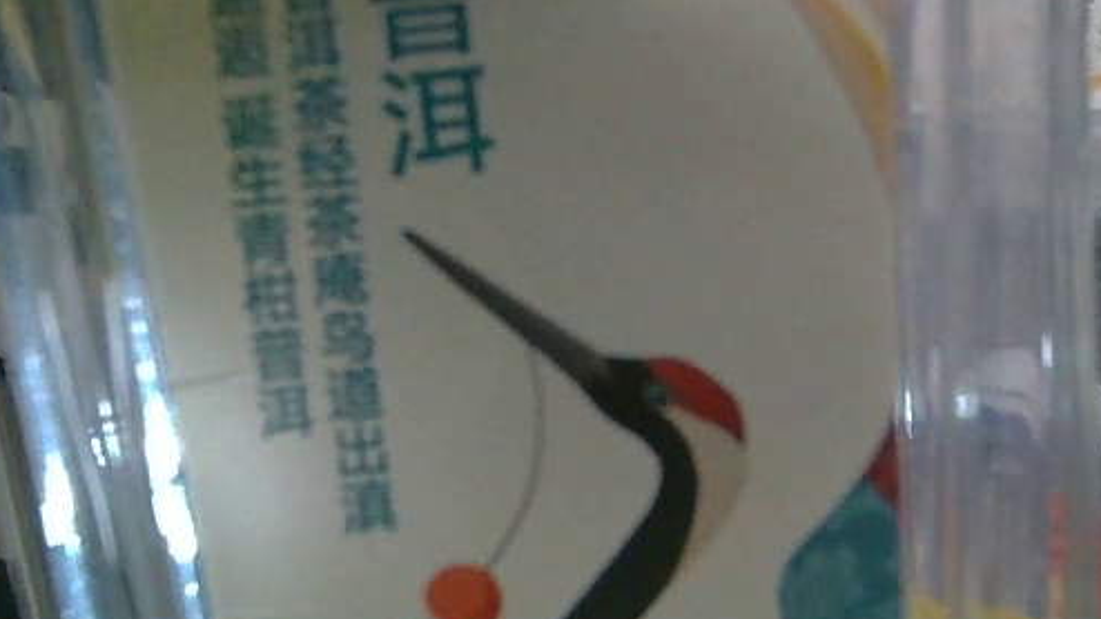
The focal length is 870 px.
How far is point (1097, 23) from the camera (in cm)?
24.2
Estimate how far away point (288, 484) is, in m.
0.052
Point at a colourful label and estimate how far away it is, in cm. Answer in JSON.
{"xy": [507, 168], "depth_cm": 5.0}
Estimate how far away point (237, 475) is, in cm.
5.1
